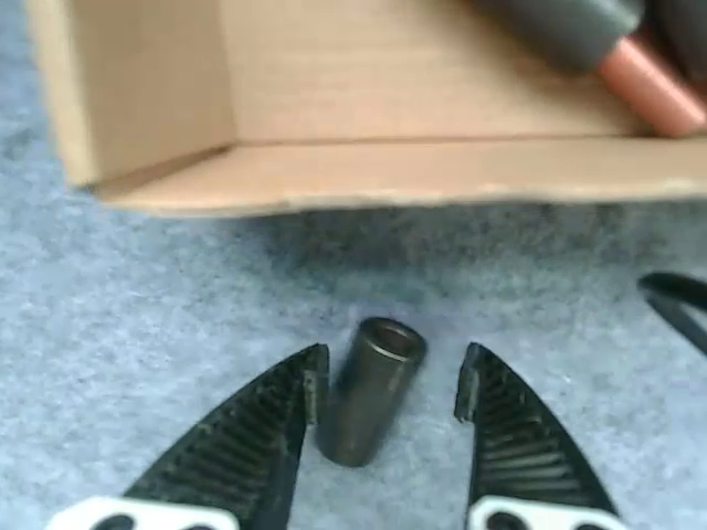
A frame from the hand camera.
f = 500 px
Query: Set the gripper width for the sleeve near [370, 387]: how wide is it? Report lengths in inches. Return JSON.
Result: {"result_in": 0.7}
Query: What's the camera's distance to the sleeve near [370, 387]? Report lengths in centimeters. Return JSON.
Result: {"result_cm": 11.5}
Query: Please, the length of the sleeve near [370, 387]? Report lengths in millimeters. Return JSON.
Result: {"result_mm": 37}
